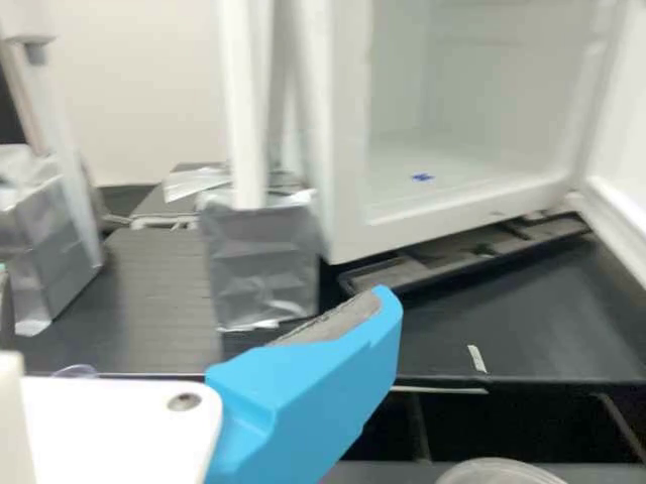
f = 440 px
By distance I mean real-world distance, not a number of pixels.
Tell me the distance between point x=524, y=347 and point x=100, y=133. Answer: 45.7 in
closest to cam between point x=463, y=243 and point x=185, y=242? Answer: point x=463, y=243
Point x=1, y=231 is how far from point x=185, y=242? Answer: 8.4 in
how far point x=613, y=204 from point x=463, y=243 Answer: 6.1 in
